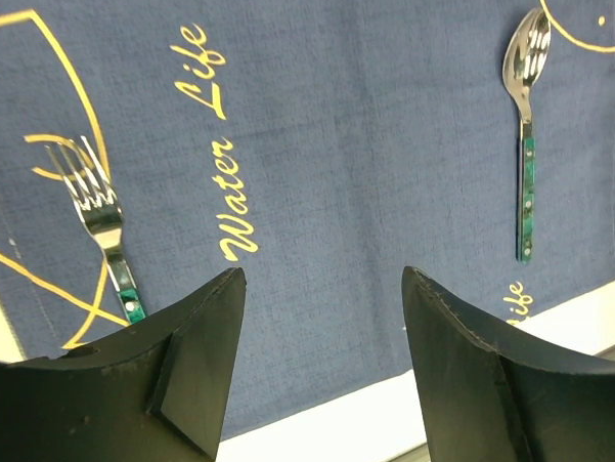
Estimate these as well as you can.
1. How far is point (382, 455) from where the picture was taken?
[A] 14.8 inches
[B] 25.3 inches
[A] 14.8 inches
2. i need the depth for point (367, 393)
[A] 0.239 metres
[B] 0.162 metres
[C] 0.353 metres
[C] 0.353 metres
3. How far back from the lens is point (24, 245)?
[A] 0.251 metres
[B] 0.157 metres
[A] 0.251 metres
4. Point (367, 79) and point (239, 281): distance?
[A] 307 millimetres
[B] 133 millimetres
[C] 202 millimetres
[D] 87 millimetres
[C] 202 millimetres
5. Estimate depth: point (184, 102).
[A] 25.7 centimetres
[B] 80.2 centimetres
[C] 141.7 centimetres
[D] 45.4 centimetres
[A] 25.7 centimetres
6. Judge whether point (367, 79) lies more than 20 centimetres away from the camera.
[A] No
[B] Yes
[B] Yes
